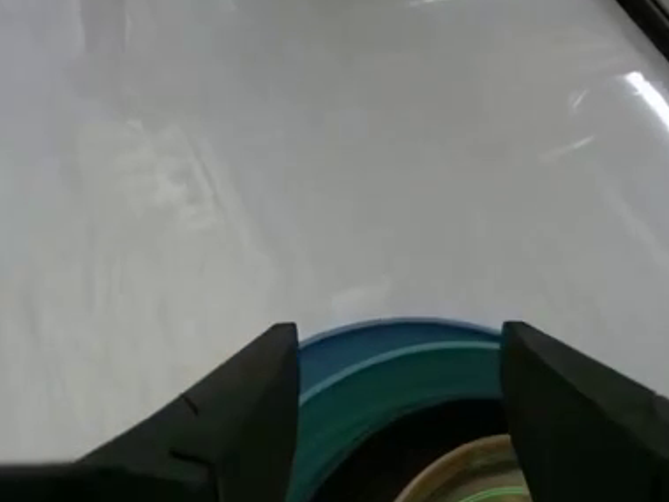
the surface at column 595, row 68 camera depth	438 millimetres.
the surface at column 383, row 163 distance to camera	342 millimetres.
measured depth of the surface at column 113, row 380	247 millimetres.
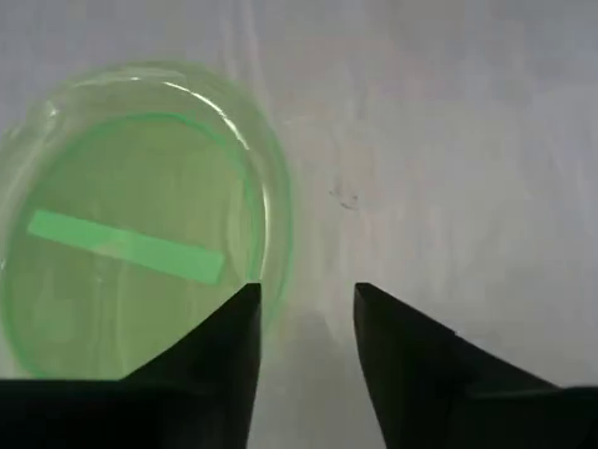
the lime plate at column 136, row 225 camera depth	157 millimetres.
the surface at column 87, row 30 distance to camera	196 millimetres.
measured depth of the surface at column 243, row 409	75 millimetres.
